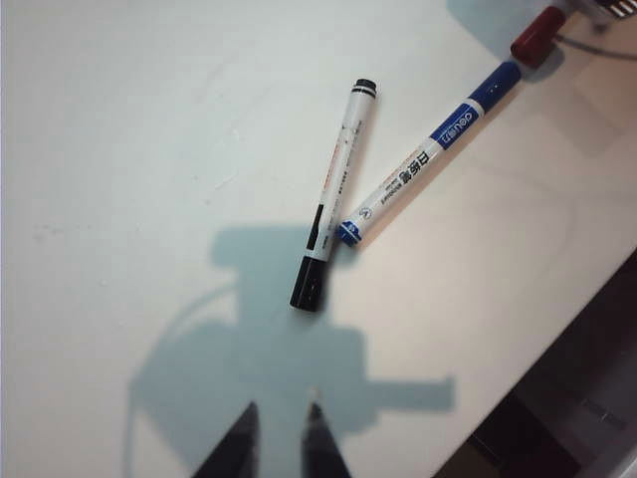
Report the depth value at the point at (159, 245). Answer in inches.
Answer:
Around 11.6 inches
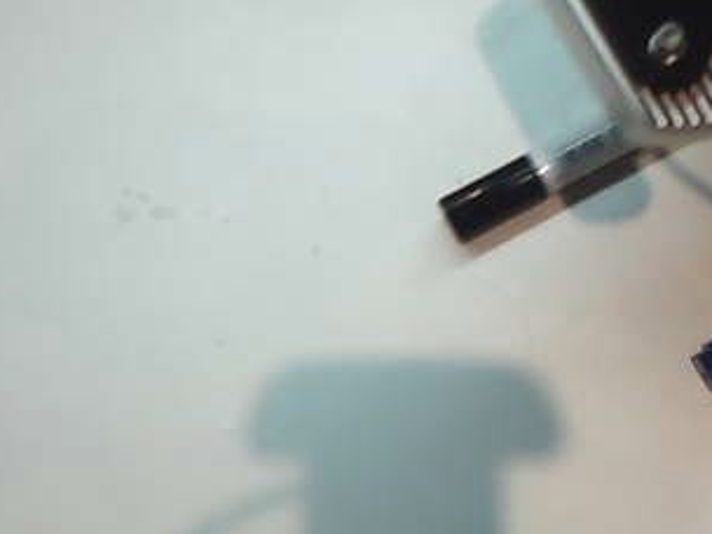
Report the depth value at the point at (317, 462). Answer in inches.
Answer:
Around 12.8 inches
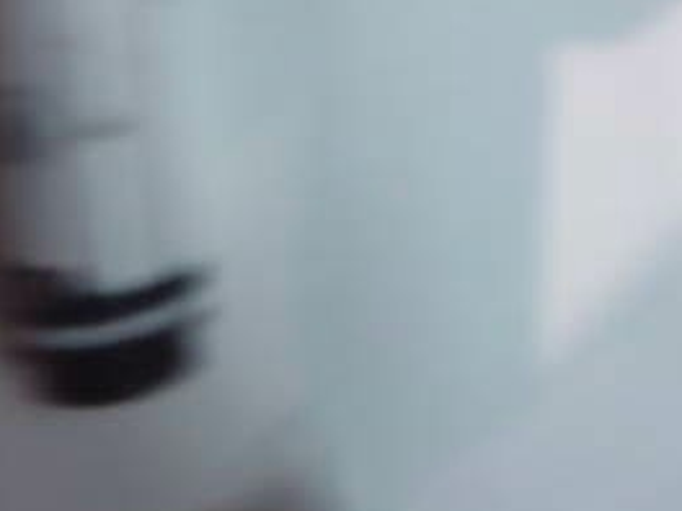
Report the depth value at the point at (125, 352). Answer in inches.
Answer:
Around 3.9 inches
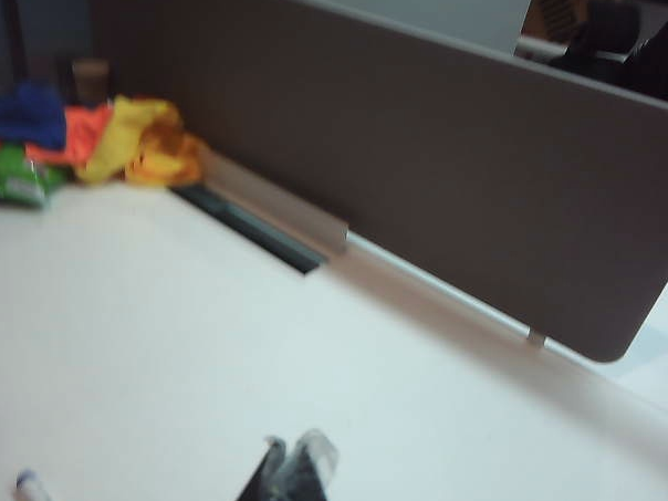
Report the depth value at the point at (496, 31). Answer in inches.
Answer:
Around 89.3 inches
